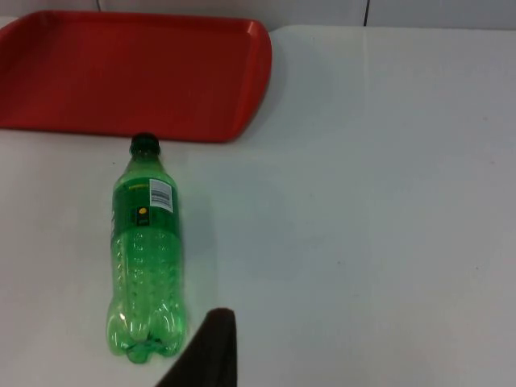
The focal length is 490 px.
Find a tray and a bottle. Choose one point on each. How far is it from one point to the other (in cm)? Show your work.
Tray: at (129, 72), depth ≈ 66.2 cm
Bottle: at (145, 251), depth ≈ 40.9 cm
Offset in the image plane ≈ 23.0 cm
Depth offset = 66.2 - 40.9 = 25.3 cm
Distance = √(offset in the image plane² + depth offset²) = √(23.0² + 25.3²) = 34.2 cm
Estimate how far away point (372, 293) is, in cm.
44.3
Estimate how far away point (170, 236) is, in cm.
43.0
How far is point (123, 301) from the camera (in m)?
0.395
